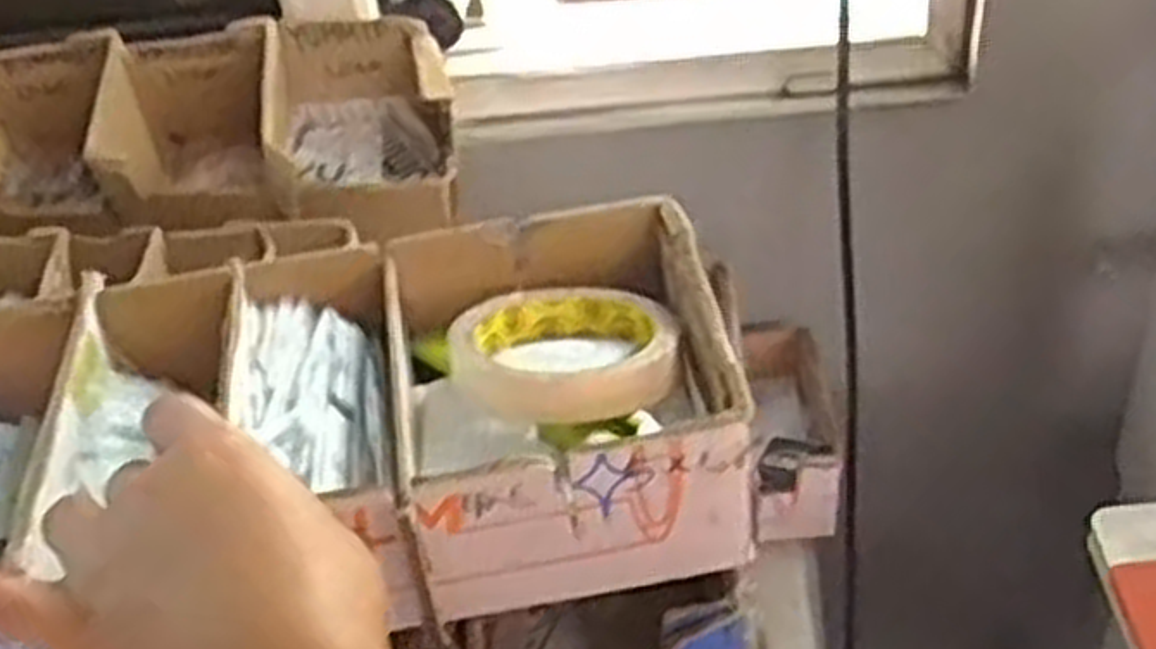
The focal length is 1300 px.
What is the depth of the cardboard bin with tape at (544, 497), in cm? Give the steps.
Endpoints: (549, 214), (603, 596)
True span ≈ 15.7 cm
Apparent span = √((603 − 549)² + (596 − 214)²) = 386 px
Distance from the camera = focal length × true span ÷ apparent span = 1300 × 15.7 ÷ 386 = 52.9 cm
